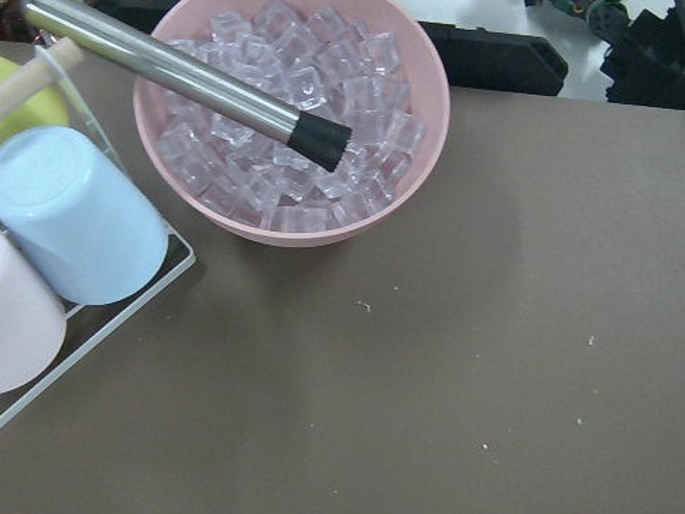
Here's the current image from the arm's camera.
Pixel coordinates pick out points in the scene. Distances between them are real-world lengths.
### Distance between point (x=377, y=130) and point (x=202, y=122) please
4.7 inches

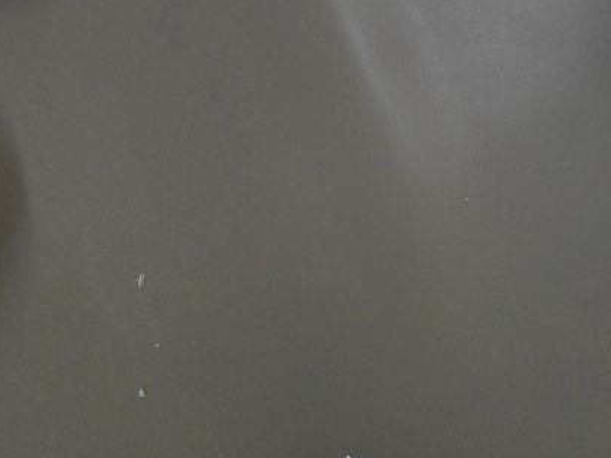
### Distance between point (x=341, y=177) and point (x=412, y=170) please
1.7 inches

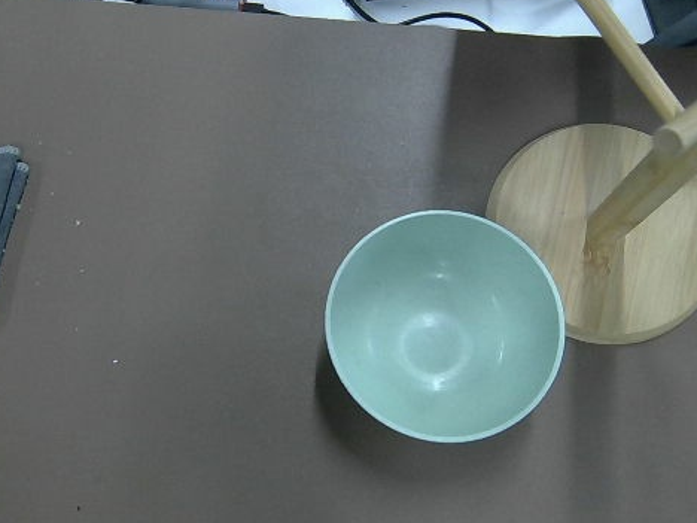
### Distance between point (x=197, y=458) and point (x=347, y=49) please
12.0 inches

